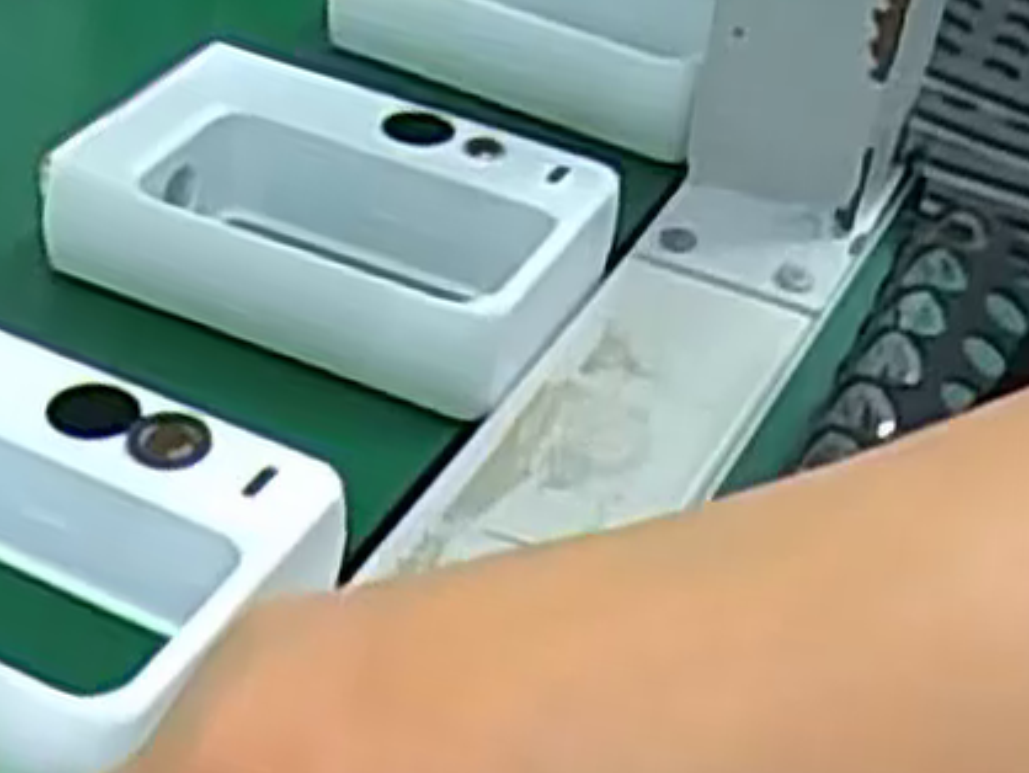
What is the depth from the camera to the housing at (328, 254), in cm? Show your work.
Edges: (54, 149), (576, 313)
True size across the view ~ 10.6 cm
Apparent size = sqrt((576 - 54)**2 + (313 - 149)**2) = 547 px
Focal length ~ 1840 px
Distance from the camera = focal length * true size / apparent size = 1840 * 10.6 / 547 = 35.7 cm
